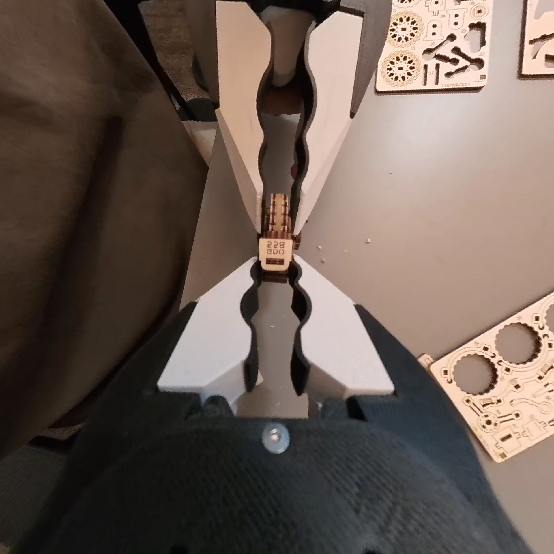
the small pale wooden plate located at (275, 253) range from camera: 5 inches.
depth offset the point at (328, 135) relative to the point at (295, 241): -1 inch.
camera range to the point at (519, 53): 8 inches.
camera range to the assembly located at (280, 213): 5 inches.
